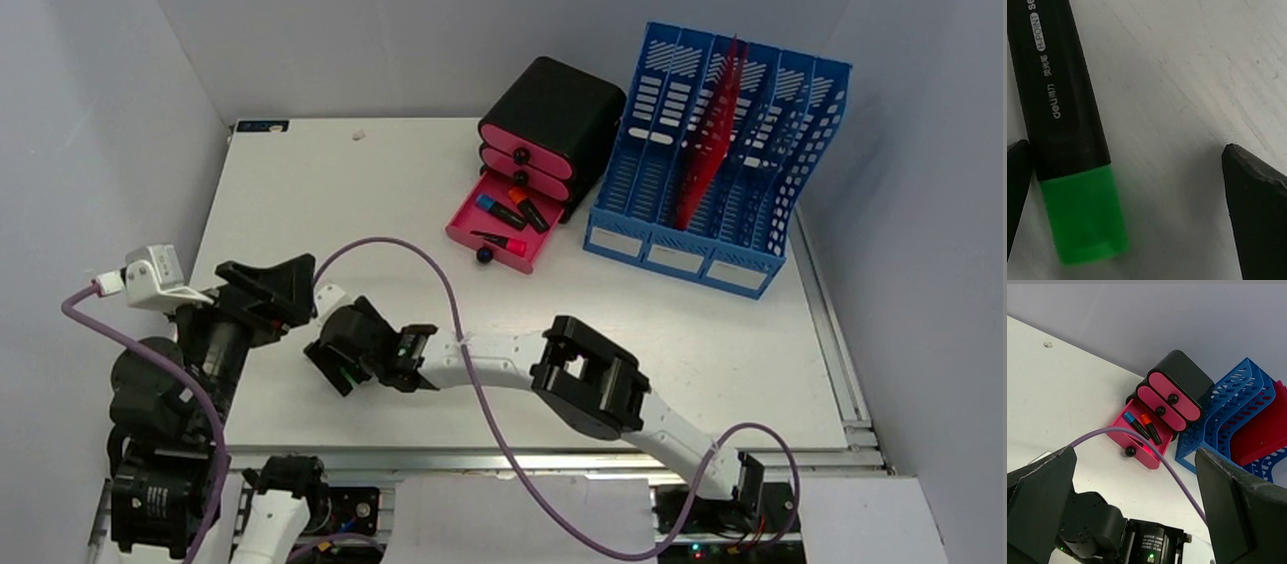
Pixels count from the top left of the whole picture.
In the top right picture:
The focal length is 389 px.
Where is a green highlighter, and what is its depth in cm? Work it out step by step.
Position in the image: (1063, 164)
Edges: (1026, 127), (1098, 110)
Span in pixels = √((1098 - 1026)² + (127 - 110)²) = 74 px
Actual span ≈ 2.7 cm
Depth = focal length · actual span / span in pixels = 389 · 2.7 / 74 = 14.2 cm
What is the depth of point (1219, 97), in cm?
15.0
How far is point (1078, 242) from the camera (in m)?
0.14
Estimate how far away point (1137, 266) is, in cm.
15.1
